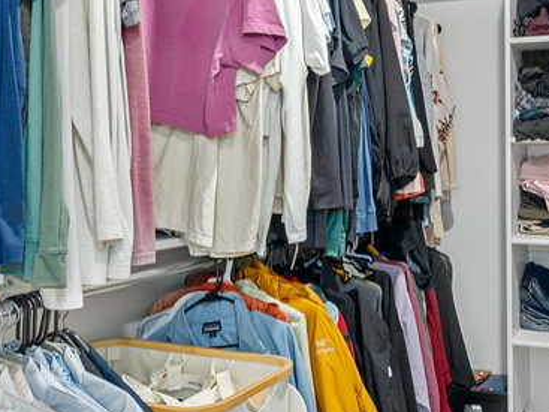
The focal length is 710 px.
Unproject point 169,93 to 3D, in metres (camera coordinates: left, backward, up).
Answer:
(0.22, -1.59, 0.25)

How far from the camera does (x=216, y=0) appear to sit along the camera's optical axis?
154 cm

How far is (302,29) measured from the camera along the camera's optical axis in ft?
5.76

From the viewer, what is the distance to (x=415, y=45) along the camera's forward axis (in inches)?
106

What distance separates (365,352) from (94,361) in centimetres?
86

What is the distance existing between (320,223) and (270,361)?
1.62 ft

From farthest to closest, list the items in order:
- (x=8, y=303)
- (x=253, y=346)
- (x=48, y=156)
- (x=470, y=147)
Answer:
(x=470, y=147) > (x=253, y=346) > (x=8, y=303) > (x=48, y=156)

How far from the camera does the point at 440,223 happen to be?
2950mm

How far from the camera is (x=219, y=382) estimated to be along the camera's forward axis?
153 centimetres

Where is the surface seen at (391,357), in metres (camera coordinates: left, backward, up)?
(-0.37, -2.18, -0.46)

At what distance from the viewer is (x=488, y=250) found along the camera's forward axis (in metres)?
3.11

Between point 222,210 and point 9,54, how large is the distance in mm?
649

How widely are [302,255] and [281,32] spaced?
41.2 inches

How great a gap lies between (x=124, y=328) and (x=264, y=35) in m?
0.91

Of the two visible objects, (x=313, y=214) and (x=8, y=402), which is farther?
(x=313, y=214)

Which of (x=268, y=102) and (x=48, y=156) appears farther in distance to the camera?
(x=268, y=102)

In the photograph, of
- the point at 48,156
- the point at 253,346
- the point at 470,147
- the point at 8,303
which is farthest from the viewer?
the point at 470,147

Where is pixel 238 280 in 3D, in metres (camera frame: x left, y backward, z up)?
(0.08, -2.02, -0.20)

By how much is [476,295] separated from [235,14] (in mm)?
2083

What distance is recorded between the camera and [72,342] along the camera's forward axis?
1.55 meters

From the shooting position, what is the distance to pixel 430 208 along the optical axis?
278 centimetres

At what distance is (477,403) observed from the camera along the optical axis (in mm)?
2815

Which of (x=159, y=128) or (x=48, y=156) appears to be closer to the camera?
(x=48, y=156)
